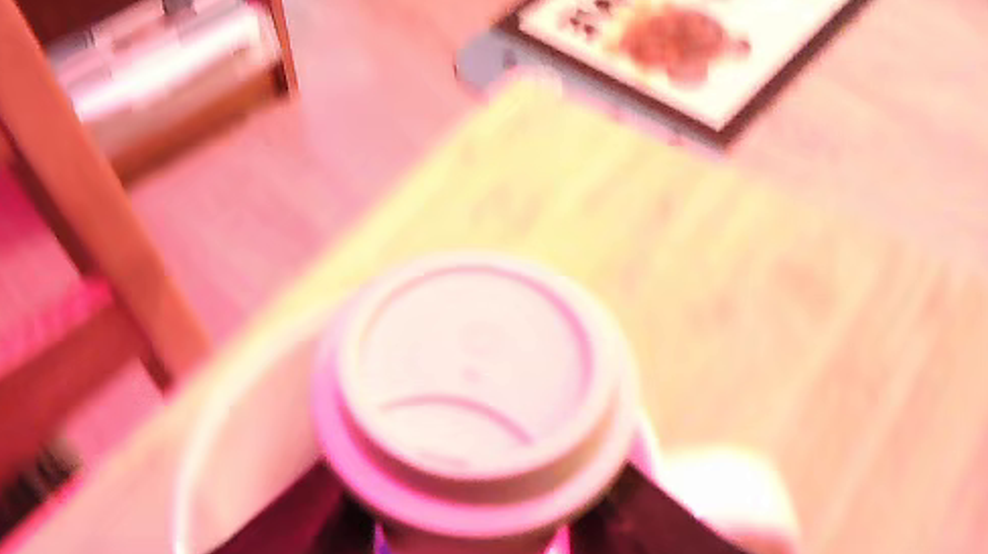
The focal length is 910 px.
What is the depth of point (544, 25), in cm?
146.2
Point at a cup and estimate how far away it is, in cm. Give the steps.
Location: (475, 396)
Edges: (359, 294), (580, 515)
Span in pixels = sqrt((580 - 359)^2 + (515 - 294)^2) = 313 px
Real span ≈ 3.4 cm
Depth = focal length * real span / span in pixels = 910 * 3.4 / 313 = 9.9 cm
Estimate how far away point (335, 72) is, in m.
1.411
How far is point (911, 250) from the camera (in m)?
0.275
